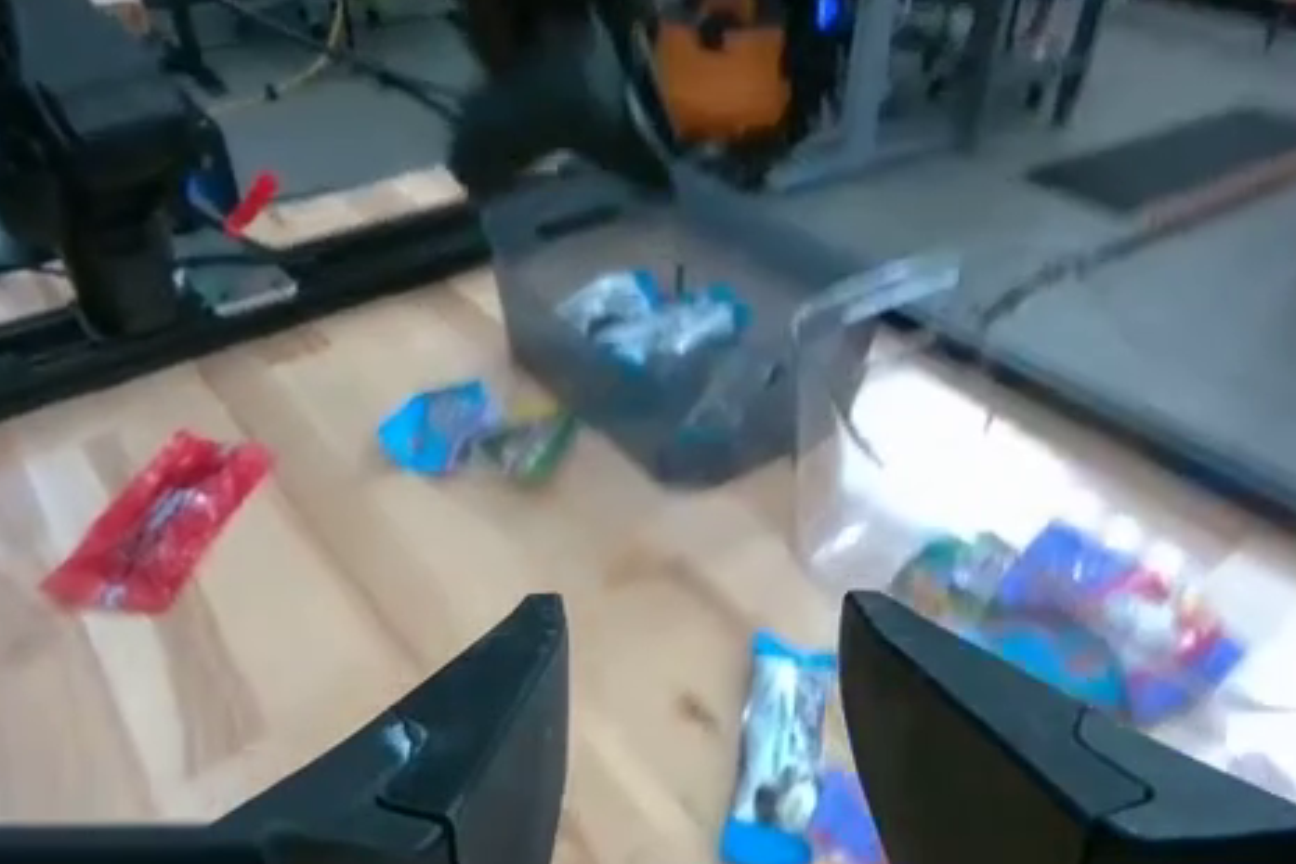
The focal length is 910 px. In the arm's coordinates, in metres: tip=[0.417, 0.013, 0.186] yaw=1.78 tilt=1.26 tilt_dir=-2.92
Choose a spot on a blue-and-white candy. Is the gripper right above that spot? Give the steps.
Blue-and-white candy: at (778, 742)
Where the gripper would land: below the picture
Offset right in the picture ≈ 0.030 m
Offset up in the picture ≈ 0.115 m
Picture right, in the arm's axes = (cos(yaw), sin(yaw)) = (cos(1.78), sin(1.78)) = (-0.208, 0.978)
Picture up, in the arm's axes = (-sin(yaw), cos(yaw)) = (-0.978, -0.208)
Move = offset right × picture right + offset up × picture up = 0.030 × (-0.208, 0.978) + 0.115 × (-0.978, -0.208) = (-0.119, 0.005) m
Target = tip + move = (0.417, 0.013) + (-0.119, 0.005) = (0.298, 0.018) m
Distance to move = √((-0.119)² + 0.005²) = 0.119 m
Lined up (within 0.02 m)? 0.119 ≥ 0.02, so no
